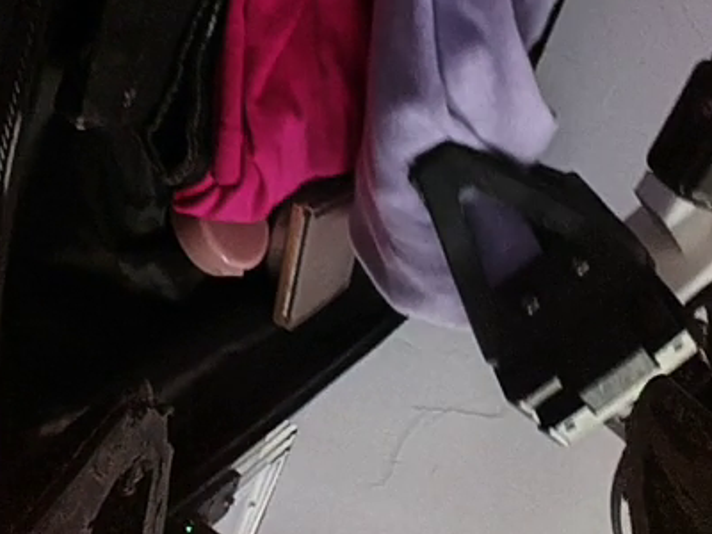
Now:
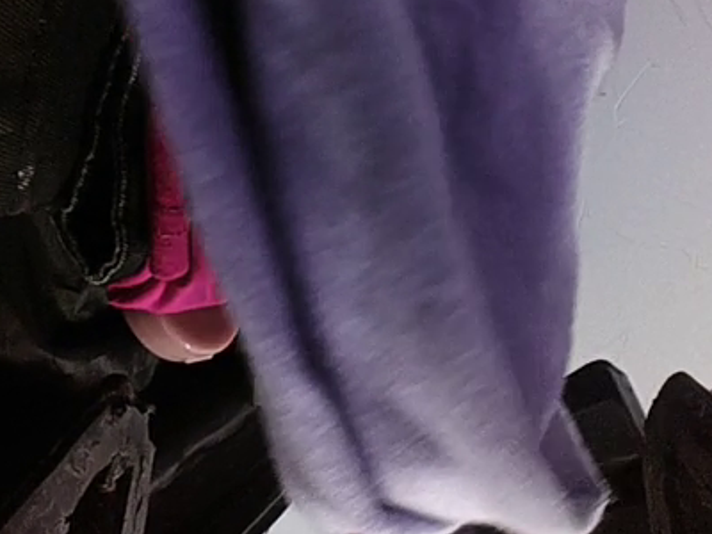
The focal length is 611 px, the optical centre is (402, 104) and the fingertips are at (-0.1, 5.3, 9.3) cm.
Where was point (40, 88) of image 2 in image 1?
[146, 34]
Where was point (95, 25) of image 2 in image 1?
out of view
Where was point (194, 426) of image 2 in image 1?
[226, 328]
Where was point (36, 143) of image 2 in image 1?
[140, 74]
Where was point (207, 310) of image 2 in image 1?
[244, 226]
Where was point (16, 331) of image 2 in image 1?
[90, 238]
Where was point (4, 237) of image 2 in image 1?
[86, 161]
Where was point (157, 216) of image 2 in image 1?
[220, 132]
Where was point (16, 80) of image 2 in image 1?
[132, 27]
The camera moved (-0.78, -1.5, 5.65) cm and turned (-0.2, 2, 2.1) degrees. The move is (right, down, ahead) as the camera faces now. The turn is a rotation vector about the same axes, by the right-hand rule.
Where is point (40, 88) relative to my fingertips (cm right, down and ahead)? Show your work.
In image 1: (146, 34)
Lens distortion: too large to triangulate
Estimated depth ≈ 11.0 cm
Right of the camera ≈ -7.4 cm
Down from the camera ≈ -0.3 cm
From the fingertips = (right, down, depth) - fingertips = (-7.4, -0.3, 11.0) - (-0.1, 5.3, 9.3) = (-7.3, -5.6, 1.7) cm
If I closed now, would that point be between the fingertips? no
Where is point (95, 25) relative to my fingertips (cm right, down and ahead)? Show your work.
In image 1: out of view, so can't triangulate
Estimated depth ≈ 11.7 cm
Right of the camera ≈ -6.5 cm
Down from the camera ≈ -1.7 cm
From the fingertips = (right, down, depth) - fingertips = (-6.5, -1.7, 11.7) - (-0.1, 5.3, 9.3) = (-6.4, -7.0, 2.4) cm
If I closed now, would that point be between the fingertips? no
